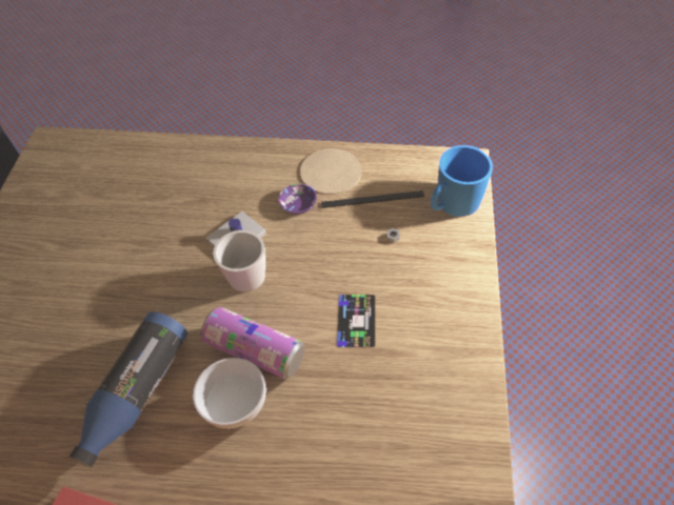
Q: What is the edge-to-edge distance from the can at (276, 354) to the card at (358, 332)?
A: 49 mm.
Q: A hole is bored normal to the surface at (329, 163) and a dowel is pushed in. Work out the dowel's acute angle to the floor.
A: 90 deg.
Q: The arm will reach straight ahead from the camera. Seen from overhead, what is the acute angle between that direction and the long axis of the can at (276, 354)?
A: 60 deg.
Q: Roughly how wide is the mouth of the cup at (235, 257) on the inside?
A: 64 mm.
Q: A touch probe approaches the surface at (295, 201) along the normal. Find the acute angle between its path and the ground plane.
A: 90 deg.
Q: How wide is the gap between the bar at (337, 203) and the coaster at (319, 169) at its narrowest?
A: 16 mm.
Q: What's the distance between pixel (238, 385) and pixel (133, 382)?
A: 130 mm.
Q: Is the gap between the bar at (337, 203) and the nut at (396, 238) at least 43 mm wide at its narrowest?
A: Yes.
